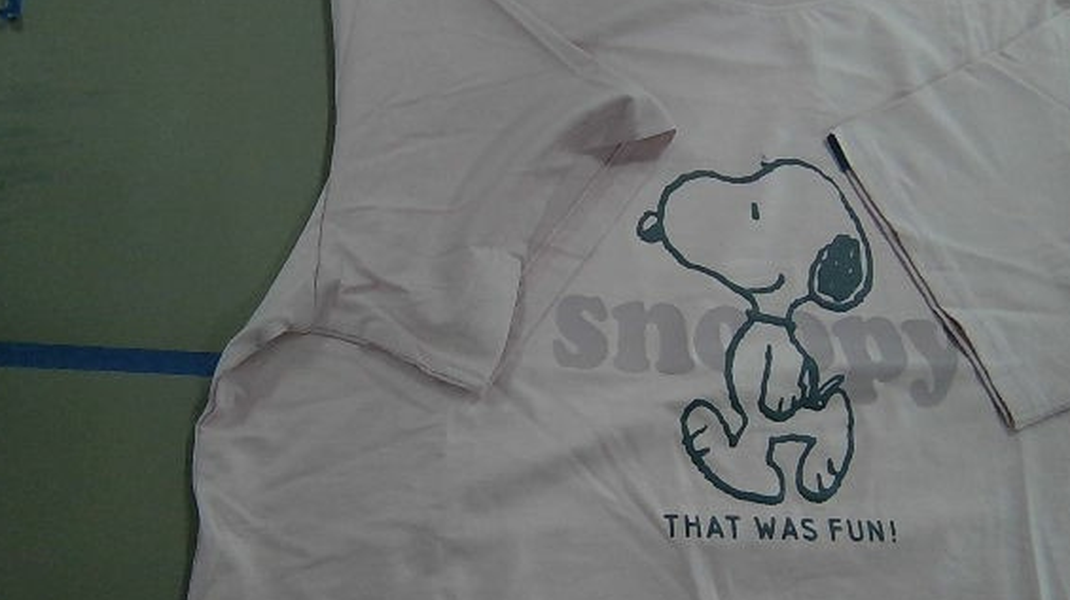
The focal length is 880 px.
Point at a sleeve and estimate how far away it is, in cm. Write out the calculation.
Pixel: (487, 137)
Endpoints: (336, 128), (667, 135)
Size in the image = √((667 − 336)² + (135 − 128)²) = 331 px
True size ≈ 16.0 cm
Distance from the camera = focal length × true size ÷ size in the image = 880 × 16.0 ÷ 331 = 42.5 cm
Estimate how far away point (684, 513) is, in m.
0.391
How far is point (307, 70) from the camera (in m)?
0.409
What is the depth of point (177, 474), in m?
0.356
